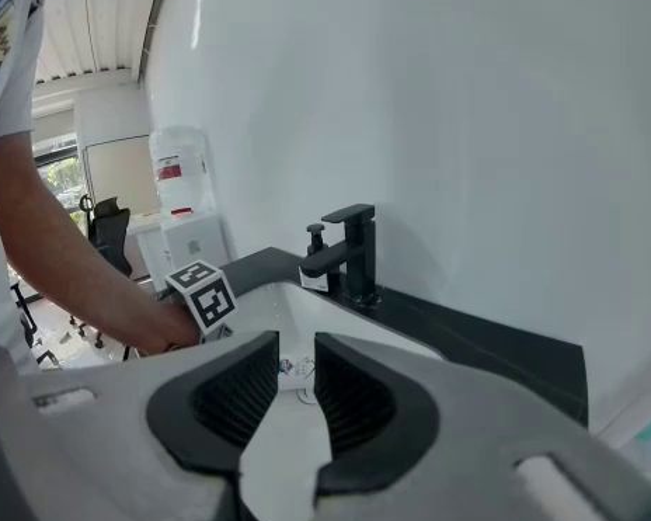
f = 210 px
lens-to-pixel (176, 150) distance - 0.721 metres.
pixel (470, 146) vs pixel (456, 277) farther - Pixel (456, 277).
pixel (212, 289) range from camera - 0.262 metres.
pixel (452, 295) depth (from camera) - 0.363 metres.
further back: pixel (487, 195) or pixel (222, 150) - Pixel (222, 150).
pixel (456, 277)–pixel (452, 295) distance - 0.037 metres.
